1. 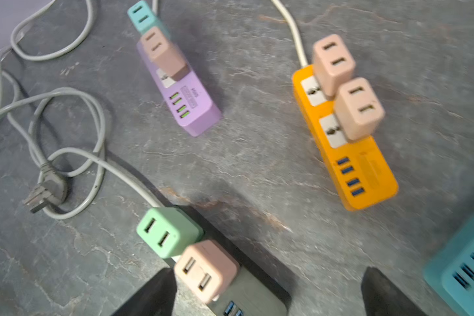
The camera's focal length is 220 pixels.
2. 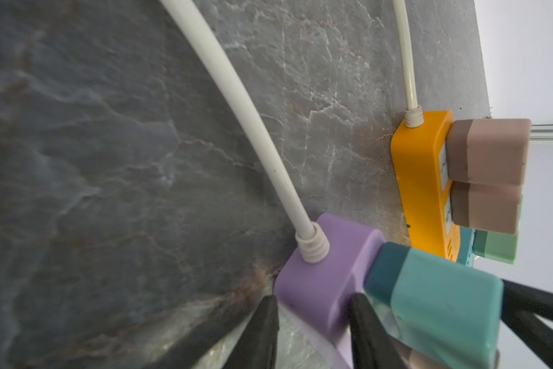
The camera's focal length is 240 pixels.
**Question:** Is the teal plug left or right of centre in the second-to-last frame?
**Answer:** left

